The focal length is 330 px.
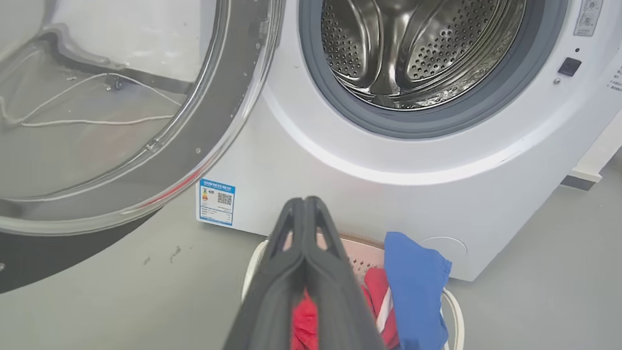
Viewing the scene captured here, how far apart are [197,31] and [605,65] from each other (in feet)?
1.657

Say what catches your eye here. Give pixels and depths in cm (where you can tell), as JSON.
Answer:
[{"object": "cream laundry basket", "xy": [451, 327]}, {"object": "washing machine door", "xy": [69, 101]}, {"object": "white washing machine", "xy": [428, 188], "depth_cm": 55.5}]

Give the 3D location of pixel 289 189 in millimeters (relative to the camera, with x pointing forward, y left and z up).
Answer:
(593, 39, -27)

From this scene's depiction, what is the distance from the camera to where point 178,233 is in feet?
2.235

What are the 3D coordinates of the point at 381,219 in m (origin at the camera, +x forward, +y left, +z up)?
(0.609, -0.131, -0.083)

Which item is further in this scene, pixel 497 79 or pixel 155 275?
pixel 155 275

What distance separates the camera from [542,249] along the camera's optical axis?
869 mm

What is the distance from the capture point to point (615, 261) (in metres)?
0.893

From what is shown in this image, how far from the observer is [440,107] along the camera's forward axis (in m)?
0.517

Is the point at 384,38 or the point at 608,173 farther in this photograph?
the point at 608,173

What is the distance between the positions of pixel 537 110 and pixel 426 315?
343mm

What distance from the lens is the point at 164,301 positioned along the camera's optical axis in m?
0.560

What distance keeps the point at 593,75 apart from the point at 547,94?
0.190 ft

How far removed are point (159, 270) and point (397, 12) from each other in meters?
0.756

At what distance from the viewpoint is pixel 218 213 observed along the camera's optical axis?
0.655 meters

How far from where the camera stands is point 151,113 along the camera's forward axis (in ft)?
1.037

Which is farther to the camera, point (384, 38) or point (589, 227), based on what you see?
point (589, 227)

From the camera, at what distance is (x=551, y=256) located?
85.4 centimetres
